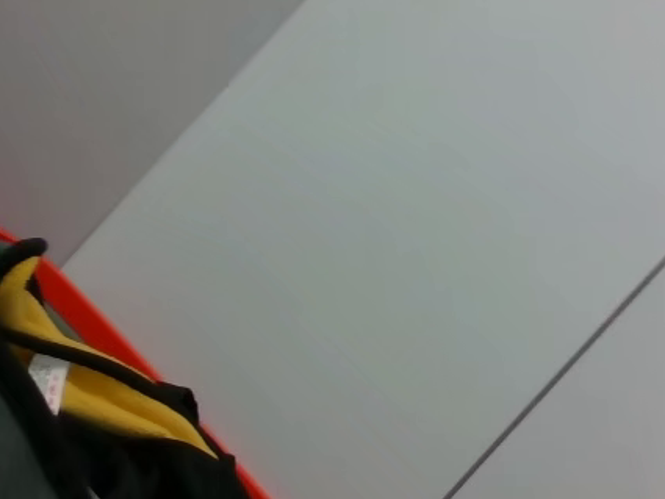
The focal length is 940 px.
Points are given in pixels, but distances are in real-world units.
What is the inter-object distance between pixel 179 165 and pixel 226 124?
5.2cm

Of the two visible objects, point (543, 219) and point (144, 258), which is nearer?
point (543, 219)

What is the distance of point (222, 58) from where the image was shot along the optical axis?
2.591ft

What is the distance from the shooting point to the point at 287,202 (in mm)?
733

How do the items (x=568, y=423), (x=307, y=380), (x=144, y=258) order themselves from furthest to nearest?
(x=144, y=258), (x=307, y=380), (x=568, y=423)

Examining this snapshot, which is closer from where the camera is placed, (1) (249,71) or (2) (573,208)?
(2) (573,208)

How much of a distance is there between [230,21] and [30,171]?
0.652ft

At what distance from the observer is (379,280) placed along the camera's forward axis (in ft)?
2.216

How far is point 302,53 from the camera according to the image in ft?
2.564

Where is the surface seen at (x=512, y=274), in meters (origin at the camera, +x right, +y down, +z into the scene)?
(0.121, 0.017, 0.637)

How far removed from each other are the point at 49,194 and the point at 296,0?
258 mm

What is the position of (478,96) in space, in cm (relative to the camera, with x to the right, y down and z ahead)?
(10.7, -11.2, 70.0)

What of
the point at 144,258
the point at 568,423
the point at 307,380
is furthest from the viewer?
the point at 144,258

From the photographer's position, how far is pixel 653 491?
1.809 feet

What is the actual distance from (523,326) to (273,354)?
0.184 meters

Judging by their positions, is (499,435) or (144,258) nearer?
(499,435)

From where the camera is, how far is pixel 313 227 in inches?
28.15

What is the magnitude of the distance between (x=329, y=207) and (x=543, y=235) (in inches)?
6.52

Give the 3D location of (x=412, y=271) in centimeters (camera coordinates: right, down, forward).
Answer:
(5.7, 1.6, 66.8)

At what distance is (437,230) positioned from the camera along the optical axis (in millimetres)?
672

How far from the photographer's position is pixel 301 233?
718 millimetres

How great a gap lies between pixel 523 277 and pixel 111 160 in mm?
352

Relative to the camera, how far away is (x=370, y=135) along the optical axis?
72.5cm
